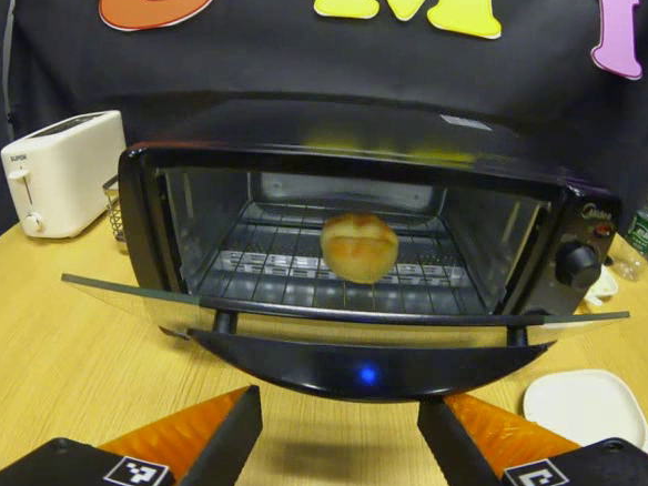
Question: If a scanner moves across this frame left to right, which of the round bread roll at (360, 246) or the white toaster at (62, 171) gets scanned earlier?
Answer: the white toaster

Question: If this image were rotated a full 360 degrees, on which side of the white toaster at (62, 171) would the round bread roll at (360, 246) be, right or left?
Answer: right

